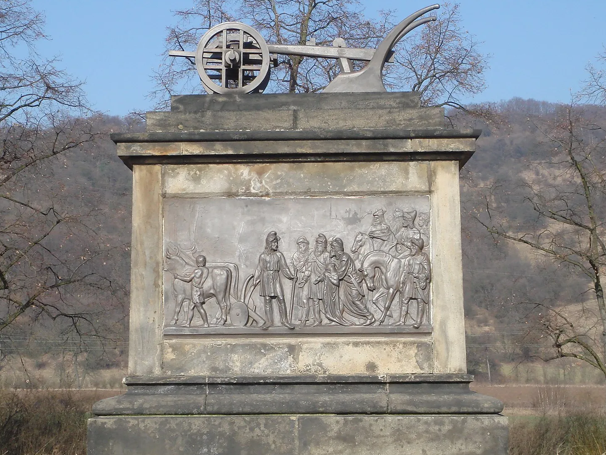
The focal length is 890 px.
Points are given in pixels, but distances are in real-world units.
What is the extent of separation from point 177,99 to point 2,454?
13.9 metres

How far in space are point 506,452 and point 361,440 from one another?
143 centimetres

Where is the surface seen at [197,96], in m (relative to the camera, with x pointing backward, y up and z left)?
(-9.76, 1.44, 1.16)

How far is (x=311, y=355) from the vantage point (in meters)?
9.14

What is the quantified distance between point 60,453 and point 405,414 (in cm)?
1374

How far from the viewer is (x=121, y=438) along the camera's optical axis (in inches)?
344

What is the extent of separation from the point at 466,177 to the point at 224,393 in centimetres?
1496

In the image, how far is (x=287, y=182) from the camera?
946cm

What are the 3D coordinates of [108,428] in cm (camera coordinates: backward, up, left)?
(-874, -198, 193)

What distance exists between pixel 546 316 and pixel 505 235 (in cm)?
233

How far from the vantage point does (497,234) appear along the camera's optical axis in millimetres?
20730

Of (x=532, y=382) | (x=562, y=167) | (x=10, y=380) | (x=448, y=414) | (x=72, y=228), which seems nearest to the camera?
(x=448, y=414)

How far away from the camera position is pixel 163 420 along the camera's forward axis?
28.7ft

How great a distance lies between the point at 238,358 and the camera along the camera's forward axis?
9.14 metres

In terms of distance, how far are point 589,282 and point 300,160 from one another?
144 feet

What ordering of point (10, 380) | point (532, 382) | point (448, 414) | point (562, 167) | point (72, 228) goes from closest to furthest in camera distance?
point (448, 414) < point (72, 228) < point (562, 167) < point (10, 380) < point (532, 382)

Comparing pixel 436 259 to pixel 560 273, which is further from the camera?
pixel 560 273

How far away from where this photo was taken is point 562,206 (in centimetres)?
2692

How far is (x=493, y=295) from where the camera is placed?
49726 mm

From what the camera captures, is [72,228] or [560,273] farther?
[560,273]

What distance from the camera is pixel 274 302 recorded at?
9216 millimetres

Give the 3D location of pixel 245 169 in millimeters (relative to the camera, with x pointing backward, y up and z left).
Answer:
(-9484, 617, 618)
